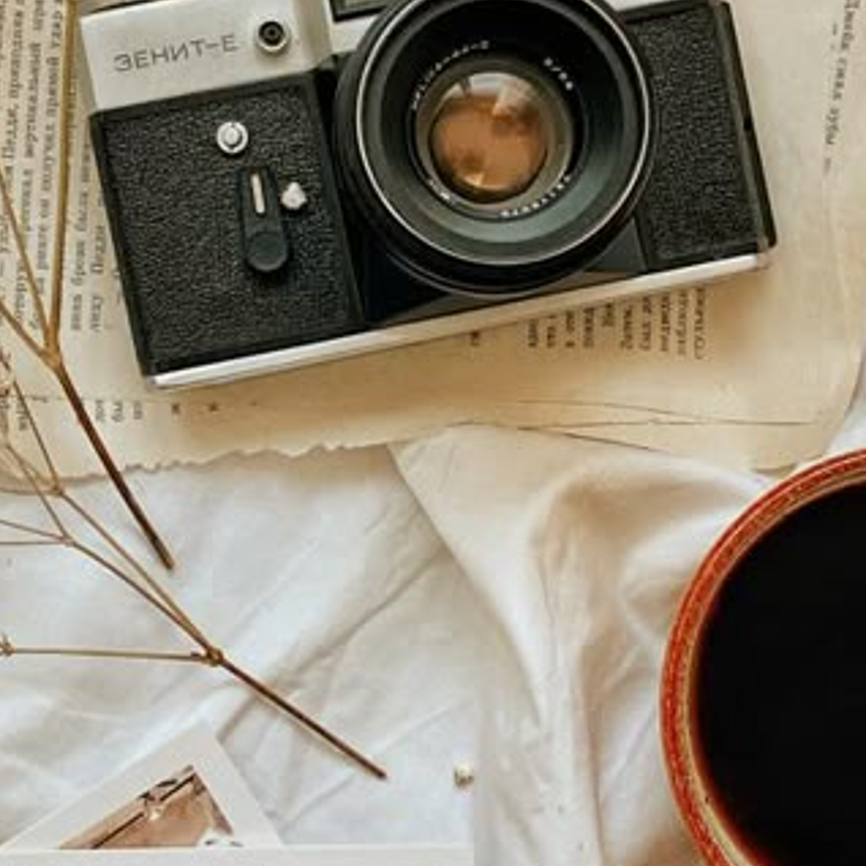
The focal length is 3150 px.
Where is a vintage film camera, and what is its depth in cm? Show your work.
Location: (418, 126)
Edge pixels: (107, 191), (739, 66)
Span in pixels = √((739 - 107)² + (191 - 66)²) = 644 px
Actual span ≈ 13.2 cm
Distance from the camera = focal length × actual span / span in pixels = 3150 × 13.2 / 644 = 64.6 cm
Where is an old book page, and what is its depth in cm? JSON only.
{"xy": [546, 369], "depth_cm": 66.9}
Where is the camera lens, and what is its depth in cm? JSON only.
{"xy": [494, 129], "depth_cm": 64.6}
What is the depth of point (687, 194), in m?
0.65
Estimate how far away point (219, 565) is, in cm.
66.6
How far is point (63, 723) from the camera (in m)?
0.66
